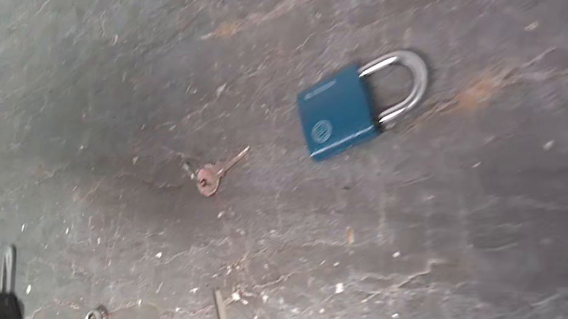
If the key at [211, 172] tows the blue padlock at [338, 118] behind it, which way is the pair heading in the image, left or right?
left
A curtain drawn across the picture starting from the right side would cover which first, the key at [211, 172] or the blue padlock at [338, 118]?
the blue padlock
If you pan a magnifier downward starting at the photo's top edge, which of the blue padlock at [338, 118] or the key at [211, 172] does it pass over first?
the blue padlock
